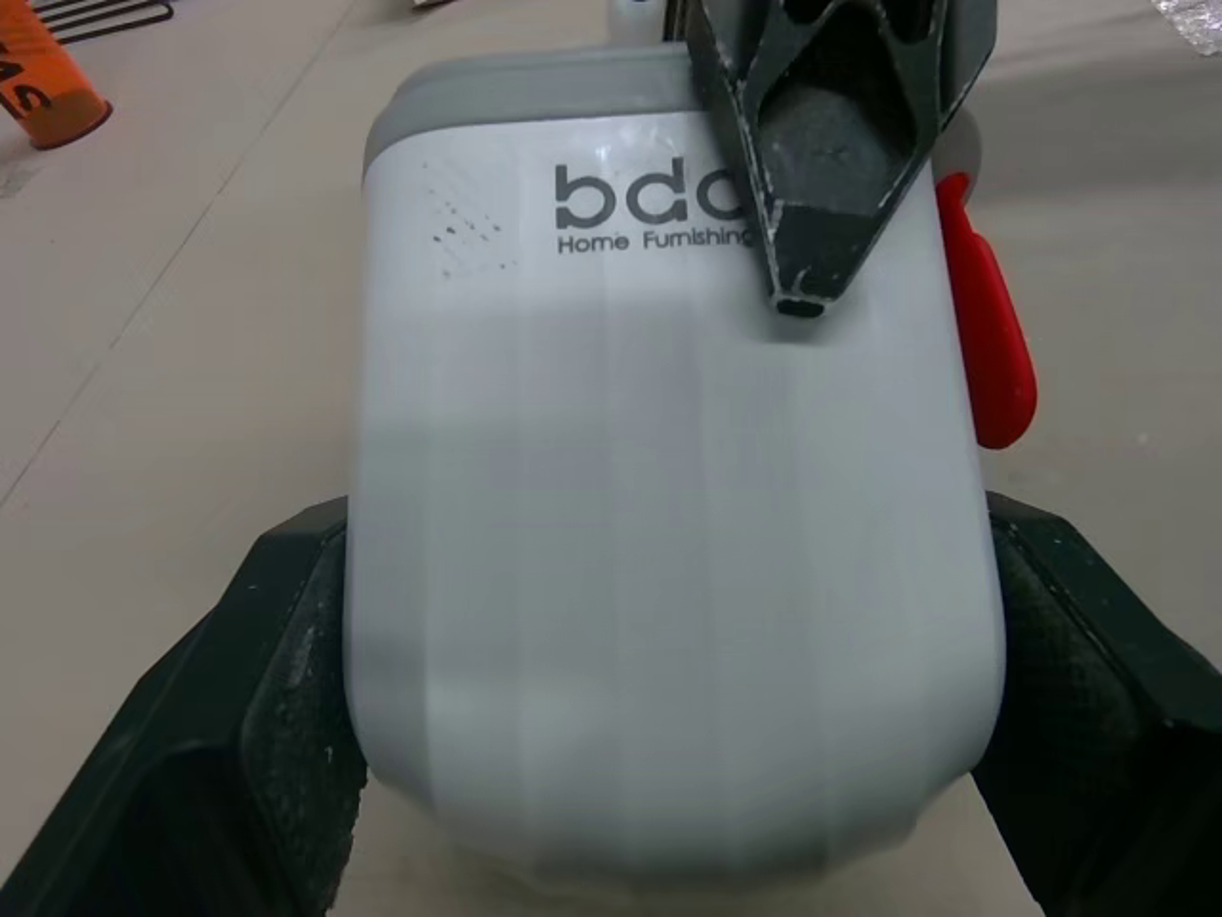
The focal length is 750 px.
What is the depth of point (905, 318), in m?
0.069
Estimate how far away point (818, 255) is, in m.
0.065
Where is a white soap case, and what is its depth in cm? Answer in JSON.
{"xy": [671, 535], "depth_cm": 6.3}
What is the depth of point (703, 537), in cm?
6.3
